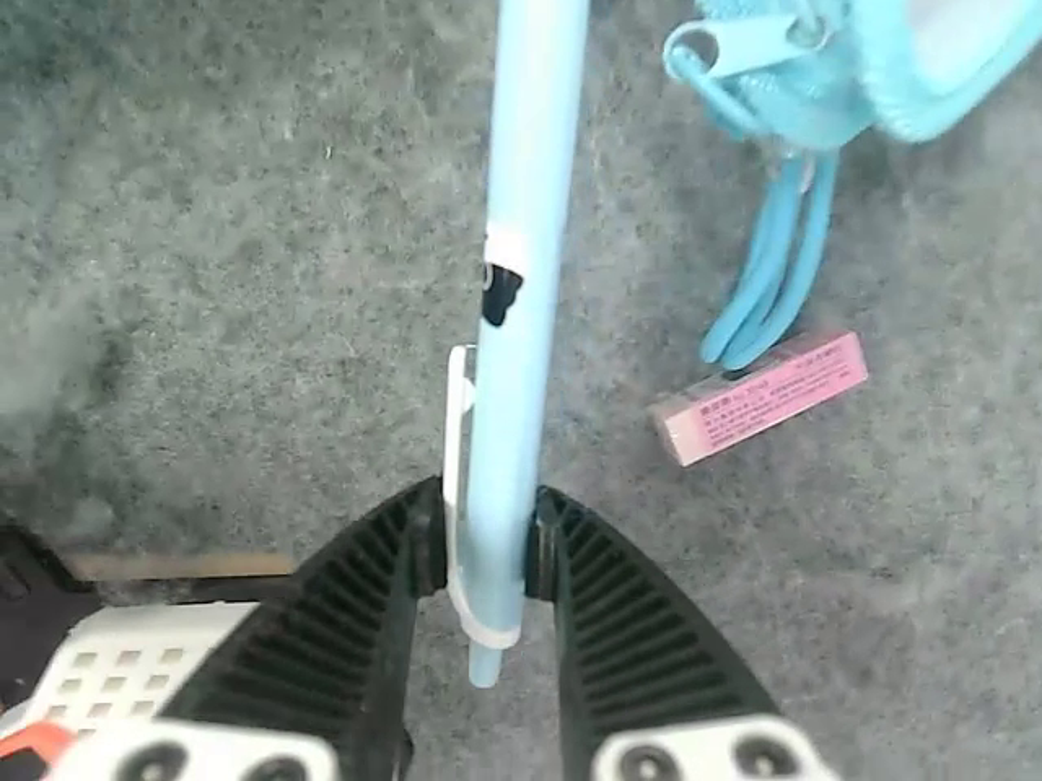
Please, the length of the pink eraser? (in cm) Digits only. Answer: 6.0
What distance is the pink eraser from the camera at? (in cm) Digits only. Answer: 20.5
